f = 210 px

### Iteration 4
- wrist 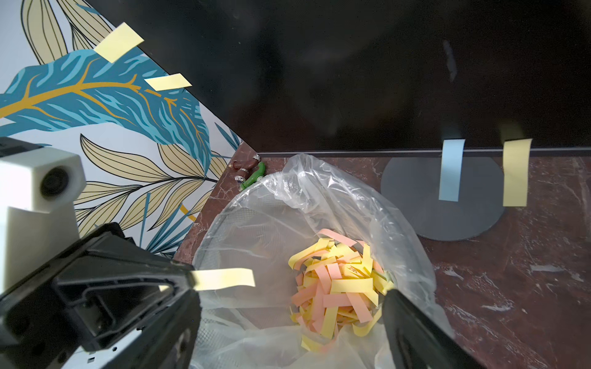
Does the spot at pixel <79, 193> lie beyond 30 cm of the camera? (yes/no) no
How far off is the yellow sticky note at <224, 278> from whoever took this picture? 15.9 cm
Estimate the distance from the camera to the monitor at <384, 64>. 17.6 cm
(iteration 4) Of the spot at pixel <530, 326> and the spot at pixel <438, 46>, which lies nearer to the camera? the spot at pixel <438, 46>
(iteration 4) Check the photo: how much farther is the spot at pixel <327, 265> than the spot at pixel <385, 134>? 10.8 cm

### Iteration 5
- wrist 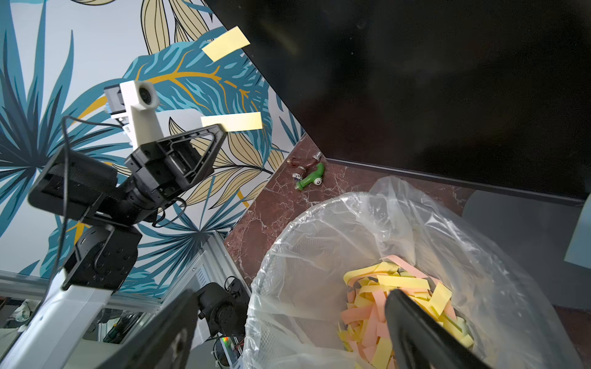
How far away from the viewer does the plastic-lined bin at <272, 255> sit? 24.7 cm
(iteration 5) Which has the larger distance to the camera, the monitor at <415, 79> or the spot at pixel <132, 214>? the spot at pixel <132, 214>
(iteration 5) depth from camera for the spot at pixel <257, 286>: 23.6 cm
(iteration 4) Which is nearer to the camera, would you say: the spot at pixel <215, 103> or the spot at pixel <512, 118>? the spot at pixel <512, 118>
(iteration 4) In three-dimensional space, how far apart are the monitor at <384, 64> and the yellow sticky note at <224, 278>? 20.9 cm
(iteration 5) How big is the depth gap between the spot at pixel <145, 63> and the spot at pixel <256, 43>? 24.8 cm
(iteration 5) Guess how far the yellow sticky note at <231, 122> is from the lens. 25.4 cm
